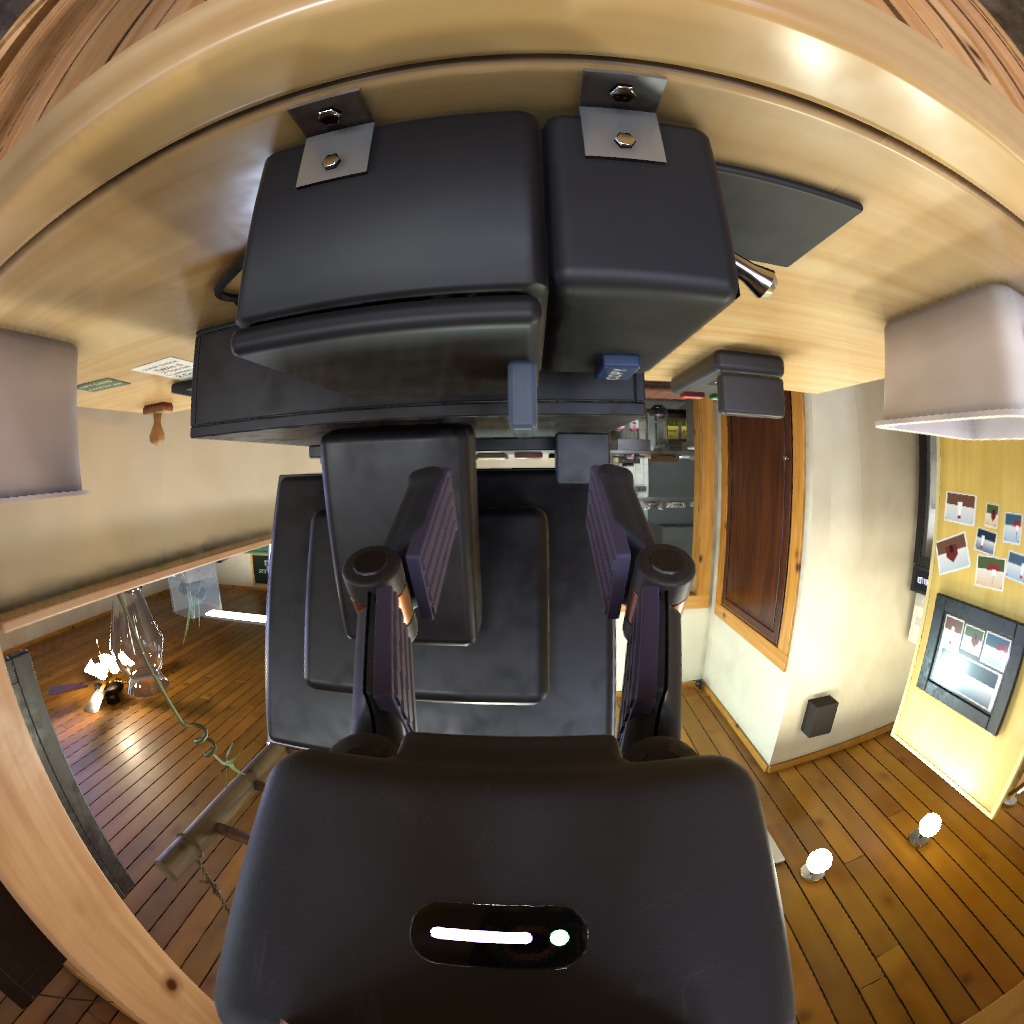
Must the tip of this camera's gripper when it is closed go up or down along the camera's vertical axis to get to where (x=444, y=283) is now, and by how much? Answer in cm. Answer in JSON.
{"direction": "up", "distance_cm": 7.7}

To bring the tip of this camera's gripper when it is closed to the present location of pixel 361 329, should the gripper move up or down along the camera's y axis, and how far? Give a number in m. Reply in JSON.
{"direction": "up", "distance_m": 0.064}

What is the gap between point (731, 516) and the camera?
2.696 meters

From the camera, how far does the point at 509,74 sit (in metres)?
0.103

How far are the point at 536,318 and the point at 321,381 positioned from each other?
4.81 inches

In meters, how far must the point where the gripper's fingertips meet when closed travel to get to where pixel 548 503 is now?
0.340

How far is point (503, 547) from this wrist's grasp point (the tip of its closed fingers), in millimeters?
298

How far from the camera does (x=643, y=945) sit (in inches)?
1.18

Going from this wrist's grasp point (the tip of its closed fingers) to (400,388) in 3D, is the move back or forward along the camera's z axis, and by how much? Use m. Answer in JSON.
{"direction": "forward", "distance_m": 0.098}

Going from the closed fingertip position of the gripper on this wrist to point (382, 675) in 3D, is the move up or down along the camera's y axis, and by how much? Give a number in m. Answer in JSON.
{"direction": "down", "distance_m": 0.028}

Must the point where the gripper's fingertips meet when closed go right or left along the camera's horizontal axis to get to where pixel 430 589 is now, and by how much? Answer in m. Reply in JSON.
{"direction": "left", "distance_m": 0.024}

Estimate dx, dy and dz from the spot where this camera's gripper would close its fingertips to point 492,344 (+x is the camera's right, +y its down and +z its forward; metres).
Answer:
(-0.010, -0.064, 0.018)

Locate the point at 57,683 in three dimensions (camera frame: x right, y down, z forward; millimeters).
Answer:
(-4445, 1677, 2474)

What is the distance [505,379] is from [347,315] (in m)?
0.102

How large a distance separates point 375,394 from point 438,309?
0.130 metres

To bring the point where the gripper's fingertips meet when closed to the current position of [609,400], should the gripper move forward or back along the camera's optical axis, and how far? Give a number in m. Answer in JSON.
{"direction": "forward", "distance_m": 0.181}

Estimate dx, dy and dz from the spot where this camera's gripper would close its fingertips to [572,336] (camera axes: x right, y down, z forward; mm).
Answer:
(24, -80, 49)

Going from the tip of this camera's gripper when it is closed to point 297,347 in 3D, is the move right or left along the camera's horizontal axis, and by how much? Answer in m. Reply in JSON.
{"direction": "left", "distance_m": 0.079}

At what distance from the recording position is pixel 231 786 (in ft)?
4.527

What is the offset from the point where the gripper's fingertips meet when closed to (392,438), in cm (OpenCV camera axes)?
(-9.7, -6.1, 20.3)
